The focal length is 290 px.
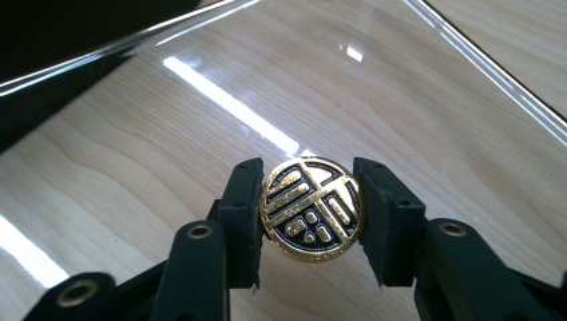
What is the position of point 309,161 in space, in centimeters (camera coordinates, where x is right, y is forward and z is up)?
(0.9, 9.4, 0.0)

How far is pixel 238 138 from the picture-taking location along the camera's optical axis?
0.532 feet

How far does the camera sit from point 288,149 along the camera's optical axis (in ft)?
0.524

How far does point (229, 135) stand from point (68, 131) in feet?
0.299

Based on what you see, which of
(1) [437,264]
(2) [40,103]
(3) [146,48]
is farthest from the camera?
(3) [146,48]

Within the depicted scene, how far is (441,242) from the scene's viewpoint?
0.206 feet

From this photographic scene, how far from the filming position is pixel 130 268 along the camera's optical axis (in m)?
0.134

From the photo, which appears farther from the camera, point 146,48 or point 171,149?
point 146,48

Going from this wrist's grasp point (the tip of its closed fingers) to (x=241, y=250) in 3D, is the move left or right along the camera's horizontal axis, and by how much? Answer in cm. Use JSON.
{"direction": "left", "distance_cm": 1.9}

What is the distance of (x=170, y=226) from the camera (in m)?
0.142

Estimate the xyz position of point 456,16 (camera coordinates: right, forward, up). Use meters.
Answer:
(0.123, 0.203, 0.101)

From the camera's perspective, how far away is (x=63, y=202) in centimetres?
14.6

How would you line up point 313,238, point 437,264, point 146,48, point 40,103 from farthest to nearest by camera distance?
point 146,48, point 40,103, point 313,238, point 437,264

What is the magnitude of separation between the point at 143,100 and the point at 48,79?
47 mm

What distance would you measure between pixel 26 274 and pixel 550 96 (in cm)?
29.7

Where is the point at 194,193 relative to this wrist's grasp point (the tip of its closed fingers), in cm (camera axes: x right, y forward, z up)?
(-5.4, 3.7, -1.0)

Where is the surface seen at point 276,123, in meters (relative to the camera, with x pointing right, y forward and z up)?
(-0.004, 0.166, 0.021)

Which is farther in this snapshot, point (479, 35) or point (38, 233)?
point (479, 35)

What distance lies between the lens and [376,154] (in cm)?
15.9

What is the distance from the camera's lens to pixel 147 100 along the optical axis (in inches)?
6.77

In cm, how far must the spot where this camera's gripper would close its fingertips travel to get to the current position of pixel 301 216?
2.8

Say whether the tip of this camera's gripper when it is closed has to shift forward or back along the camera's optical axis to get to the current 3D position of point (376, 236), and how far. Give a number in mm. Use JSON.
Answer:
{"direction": "back", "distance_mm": 33}

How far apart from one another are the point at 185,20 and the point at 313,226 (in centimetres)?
18.0

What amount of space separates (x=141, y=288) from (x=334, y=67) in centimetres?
16.2

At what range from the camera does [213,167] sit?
0.155m

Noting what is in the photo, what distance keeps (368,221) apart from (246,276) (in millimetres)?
38
